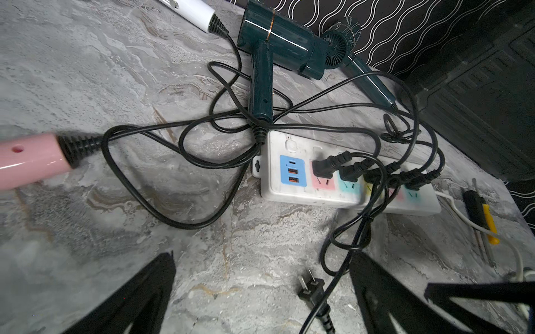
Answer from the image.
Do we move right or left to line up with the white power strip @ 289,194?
right
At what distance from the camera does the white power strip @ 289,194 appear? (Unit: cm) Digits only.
20.6
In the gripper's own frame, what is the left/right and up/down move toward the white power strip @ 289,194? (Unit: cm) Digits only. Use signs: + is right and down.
(2.8, 3.8)
